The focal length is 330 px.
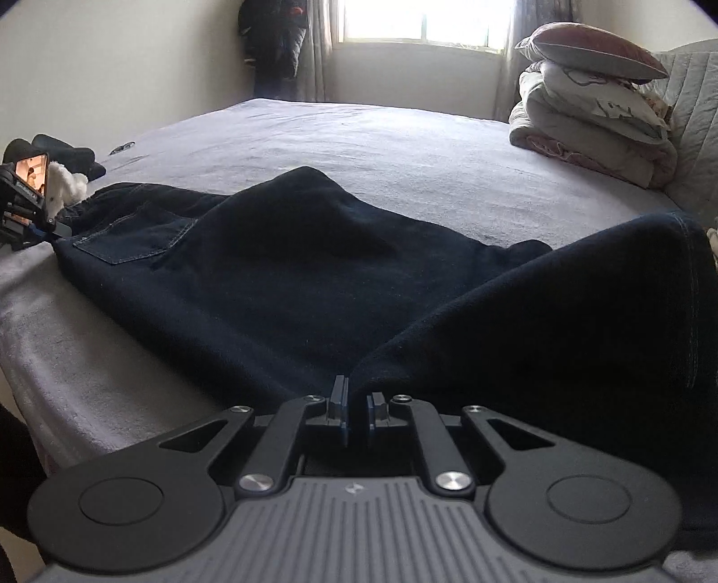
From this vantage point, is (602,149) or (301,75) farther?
(301,75)

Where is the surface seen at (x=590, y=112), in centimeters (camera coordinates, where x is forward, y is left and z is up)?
(59.1, -60.8, 49.0)

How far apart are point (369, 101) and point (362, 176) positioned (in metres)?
2.29

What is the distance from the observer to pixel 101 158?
77.7 centimetres

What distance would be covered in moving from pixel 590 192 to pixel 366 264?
54.5cm

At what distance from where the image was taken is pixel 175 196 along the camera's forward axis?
1.077ft

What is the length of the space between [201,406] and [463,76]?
2.62 m

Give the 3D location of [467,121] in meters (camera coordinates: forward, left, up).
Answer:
(1.159, -0.461, 0.741)

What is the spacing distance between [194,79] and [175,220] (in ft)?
7.14

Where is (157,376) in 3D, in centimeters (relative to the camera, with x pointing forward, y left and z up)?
(15.9, 11.0, -4.1)

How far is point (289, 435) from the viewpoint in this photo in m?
0.07

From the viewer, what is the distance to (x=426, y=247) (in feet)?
0.84

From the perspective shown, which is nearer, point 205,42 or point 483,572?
point 483,572

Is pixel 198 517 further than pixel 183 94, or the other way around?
pixel 183 94

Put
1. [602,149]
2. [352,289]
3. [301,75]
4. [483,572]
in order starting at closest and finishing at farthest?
[483,572]
[352,289]
[602,149]
[301,75]

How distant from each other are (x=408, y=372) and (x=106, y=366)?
0.581 ft

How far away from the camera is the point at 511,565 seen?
0.107 ft

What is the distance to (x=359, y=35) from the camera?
2.04 metres

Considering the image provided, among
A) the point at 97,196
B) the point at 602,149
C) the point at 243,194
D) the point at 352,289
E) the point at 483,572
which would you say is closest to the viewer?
the point at 483,572

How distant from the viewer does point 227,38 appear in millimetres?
1744

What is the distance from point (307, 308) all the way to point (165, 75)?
7.334ft

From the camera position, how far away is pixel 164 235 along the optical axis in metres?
0.28

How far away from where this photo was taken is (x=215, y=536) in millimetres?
39
